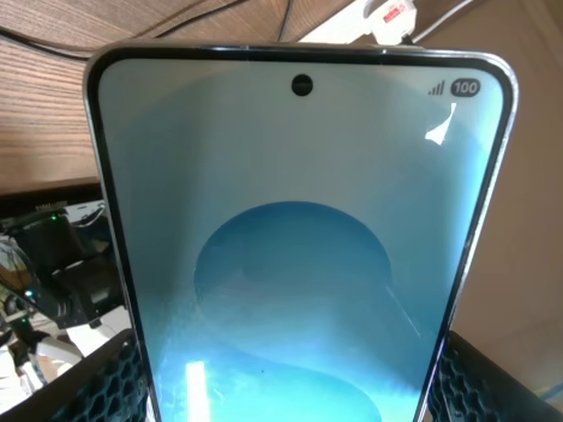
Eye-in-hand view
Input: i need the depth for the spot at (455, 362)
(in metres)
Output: 0.083 metres.
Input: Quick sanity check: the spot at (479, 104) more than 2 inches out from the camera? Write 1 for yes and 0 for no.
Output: 1
